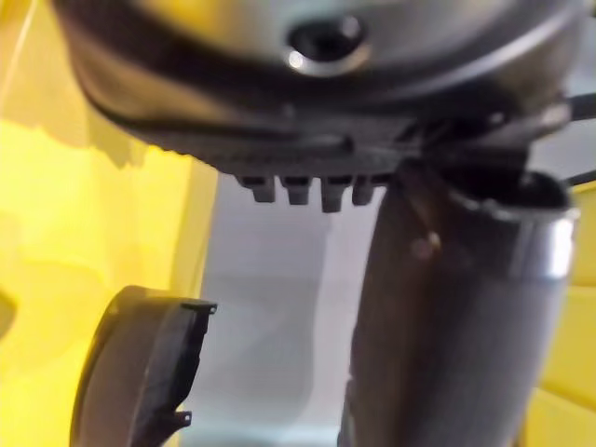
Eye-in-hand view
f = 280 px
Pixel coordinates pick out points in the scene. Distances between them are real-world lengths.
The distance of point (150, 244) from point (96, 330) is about 4.4 inches.
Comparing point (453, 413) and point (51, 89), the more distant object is point (51, 89).
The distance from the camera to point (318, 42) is 1.7 inches.
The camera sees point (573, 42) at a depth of 1.6 inches.
